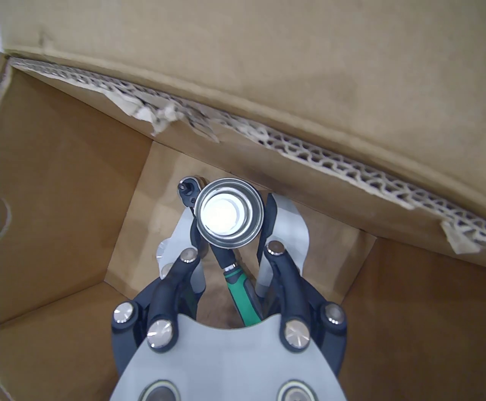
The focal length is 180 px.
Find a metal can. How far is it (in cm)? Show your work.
Position in the image: (228, 209)
Opposite edges: (228, 178), (228, 248)
Apparent span = 248 - 178 = 70 px
Actual span: about 4.1 cm
Depth = focal length * actual span / apparent span = 180 * 4.1 / 70 = 10.5 cm
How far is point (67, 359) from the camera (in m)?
0.159
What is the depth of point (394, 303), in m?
0.128
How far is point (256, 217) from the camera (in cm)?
10.2
